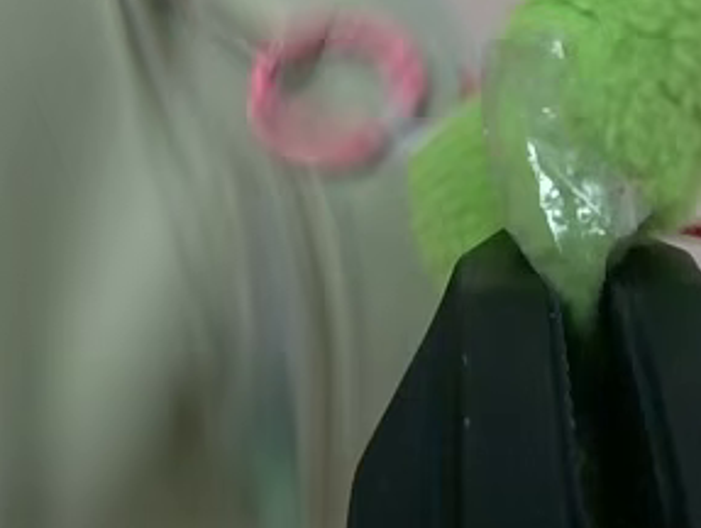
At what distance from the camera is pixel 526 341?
71mm

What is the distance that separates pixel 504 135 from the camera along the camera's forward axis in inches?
3.19

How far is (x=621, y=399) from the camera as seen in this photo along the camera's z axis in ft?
0.23

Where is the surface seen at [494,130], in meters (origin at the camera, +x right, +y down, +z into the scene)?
(0.013, -0.012, 0.082)

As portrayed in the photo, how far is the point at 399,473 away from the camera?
67mm

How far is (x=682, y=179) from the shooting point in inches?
3.18

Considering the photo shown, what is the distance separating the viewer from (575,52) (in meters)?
0.08

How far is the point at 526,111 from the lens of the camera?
0.263ft

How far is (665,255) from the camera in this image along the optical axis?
79 mm

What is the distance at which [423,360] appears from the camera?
0.07 meters
